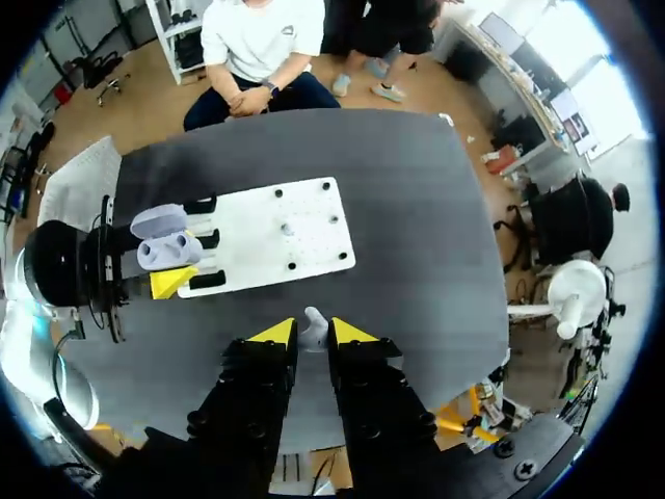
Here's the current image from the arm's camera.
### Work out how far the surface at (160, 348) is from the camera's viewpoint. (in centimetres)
About 28.2cm.

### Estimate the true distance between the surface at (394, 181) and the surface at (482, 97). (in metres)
About 2.918m.

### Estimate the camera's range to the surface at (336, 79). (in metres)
About 1.402m.

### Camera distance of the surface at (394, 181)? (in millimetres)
About 396mm.

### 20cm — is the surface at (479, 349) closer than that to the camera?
No.

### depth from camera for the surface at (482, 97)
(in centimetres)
About 174.8cm.

